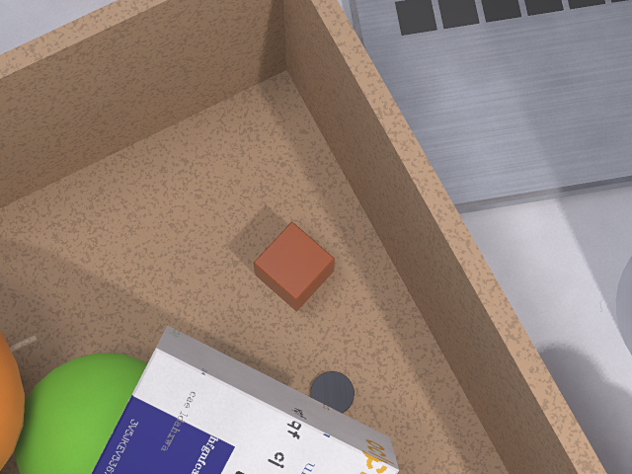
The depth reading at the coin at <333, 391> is 54.8 cm.
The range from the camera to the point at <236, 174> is 57.4 cm.
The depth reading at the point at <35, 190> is 57.0 cm.
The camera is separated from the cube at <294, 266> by 53.9 cm.
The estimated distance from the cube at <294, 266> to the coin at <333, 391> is 5.5 cm.
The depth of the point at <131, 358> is 50.5 cm.
